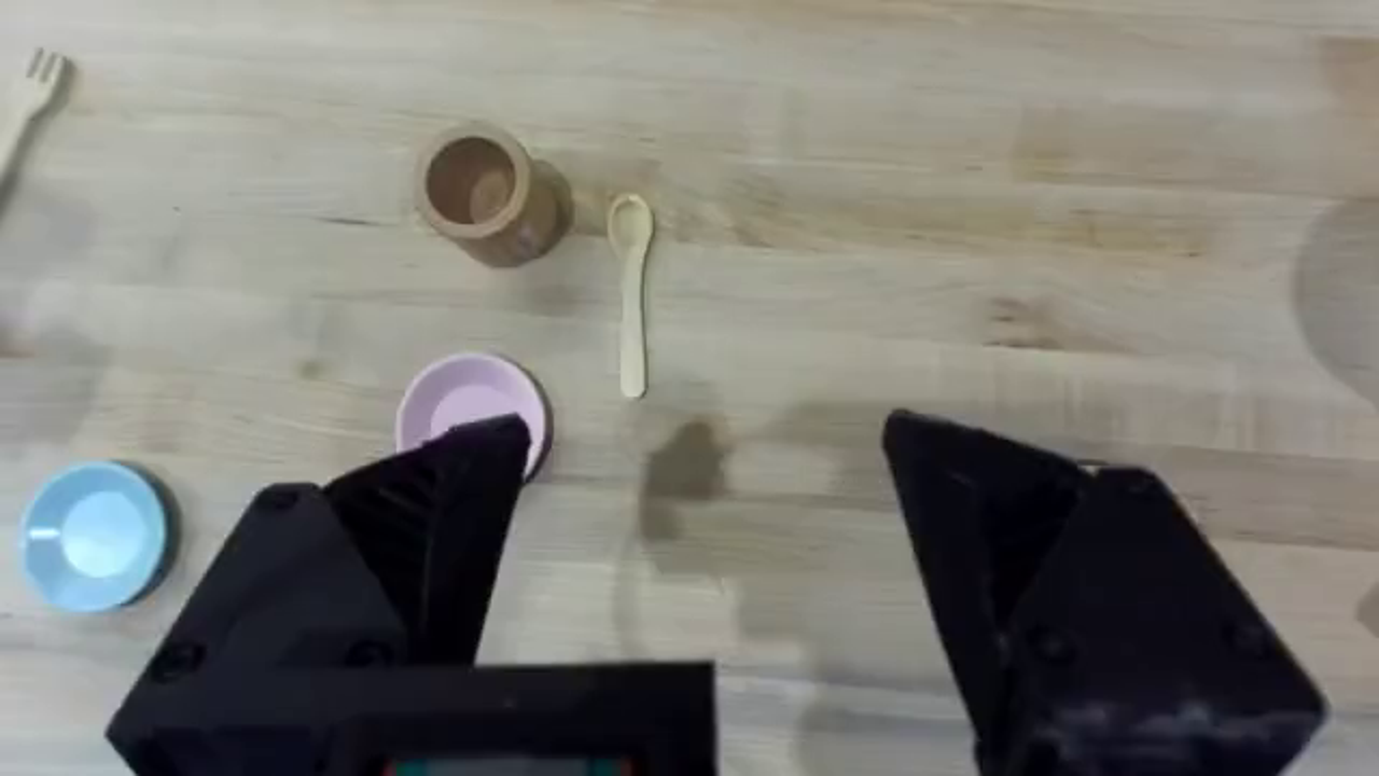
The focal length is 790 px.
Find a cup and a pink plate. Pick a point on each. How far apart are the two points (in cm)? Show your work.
Cup: at (485, 195), depth ≈ 42.5 cm
Pink plate: at (470, 386), depth ≈ 42.0 cm
Difference in the image plane ≈ 10.4 cm
Depth difference = 42.5 - 42.0 = 0.5 cm
Total distance = √(difference in the image plane² + depth difference²) = √(10.4² + 0.5²) = 10.4 cm
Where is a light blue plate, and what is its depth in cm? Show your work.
Location: (93, 539)
Edges: (93, 464), (93, 611)
Apparent span = 611 - 464 = 147 px
Physical span ≈ 7.7 cm
Distance from the camera = focal length × physical span / apparent span = 790 × 7.7 / 147 = 41.4 cm
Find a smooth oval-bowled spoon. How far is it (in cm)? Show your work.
Location: (630, 212)
Edges: (631, 195), (631, 397)
Apparent span = 397 - 195 = 202 px
Physical span ≈ 11.1 cm
Distance from the camera = focal length × physical span / apparent span = 790 × 11.1 / 202 = 43.4 cm
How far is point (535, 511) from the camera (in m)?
0.417
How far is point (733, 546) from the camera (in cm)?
41.1
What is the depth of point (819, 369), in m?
0.419
